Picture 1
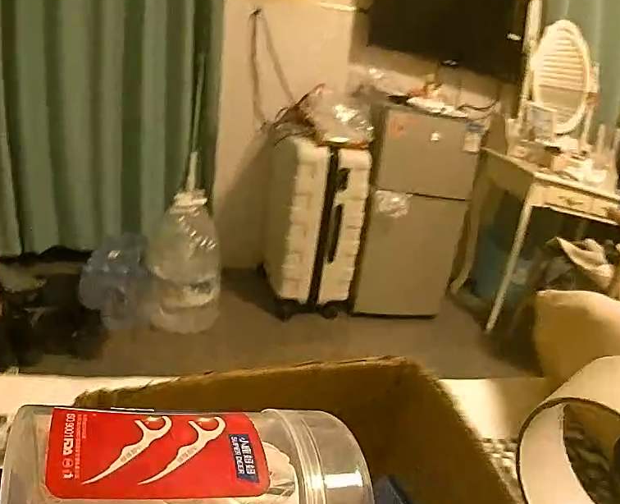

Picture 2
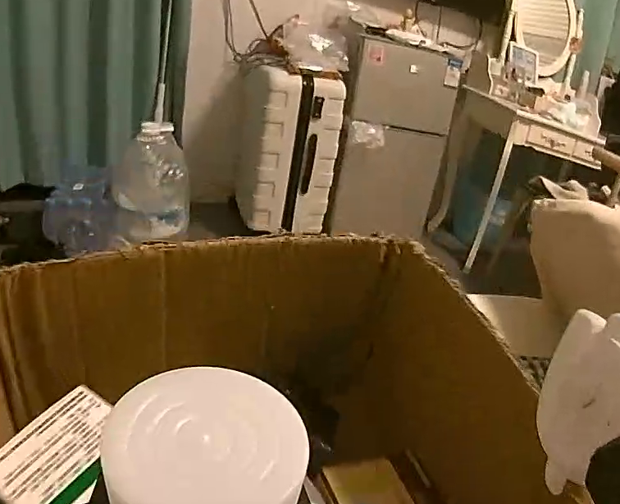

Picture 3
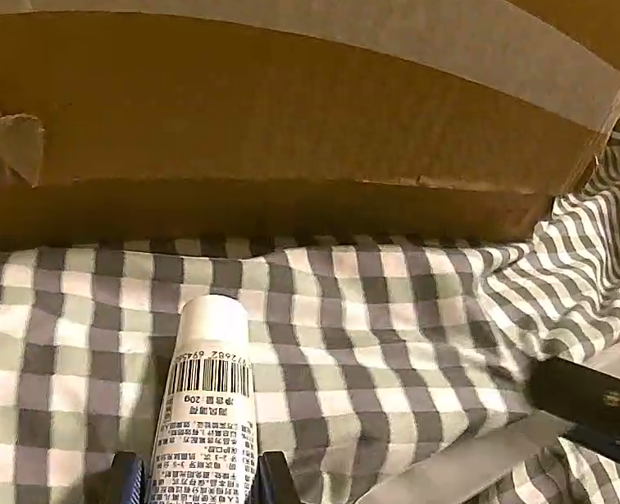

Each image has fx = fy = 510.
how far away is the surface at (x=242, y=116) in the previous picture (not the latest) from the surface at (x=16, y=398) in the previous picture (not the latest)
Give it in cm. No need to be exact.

~171 cm

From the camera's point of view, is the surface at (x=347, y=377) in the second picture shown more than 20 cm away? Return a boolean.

true

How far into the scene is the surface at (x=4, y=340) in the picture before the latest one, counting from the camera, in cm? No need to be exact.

~23 cm

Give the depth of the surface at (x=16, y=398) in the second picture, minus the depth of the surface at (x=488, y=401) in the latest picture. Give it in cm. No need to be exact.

9 cm

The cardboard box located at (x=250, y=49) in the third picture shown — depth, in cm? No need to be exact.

~14 cm

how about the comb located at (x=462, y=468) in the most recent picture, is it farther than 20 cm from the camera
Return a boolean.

false

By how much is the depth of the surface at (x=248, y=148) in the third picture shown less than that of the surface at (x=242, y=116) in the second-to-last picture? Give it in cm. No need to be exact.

168 cm

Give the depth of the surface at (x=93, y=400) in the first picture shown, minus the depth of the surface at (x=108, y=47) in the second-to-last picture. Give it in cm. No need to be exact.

-142 cm

